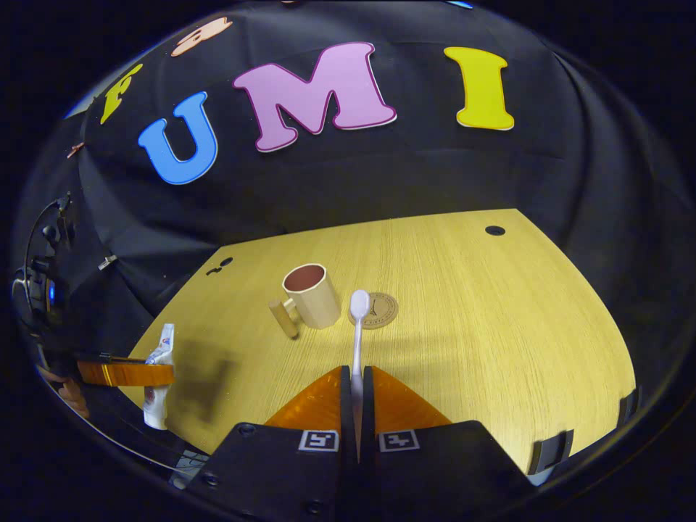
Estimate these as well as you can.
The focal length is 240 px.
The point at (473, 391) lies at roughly 22.0 centimeters from the camera.
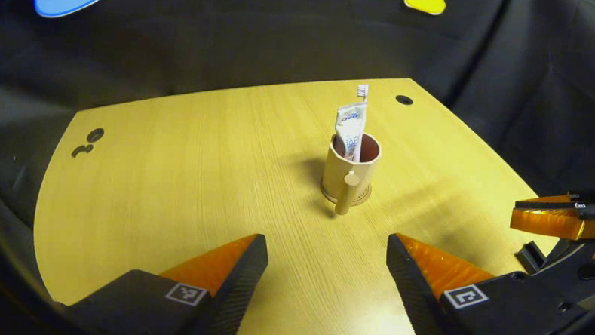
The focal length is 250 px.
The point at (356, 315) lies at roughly 27.2 centimeters from the camera.
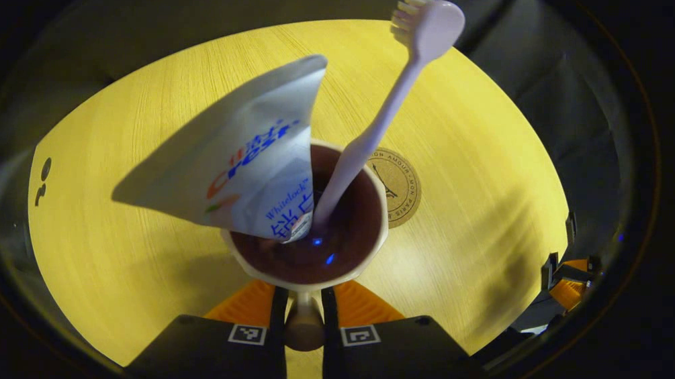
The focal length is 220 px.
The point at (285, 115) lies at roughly 5.0 centimeters from the camera.
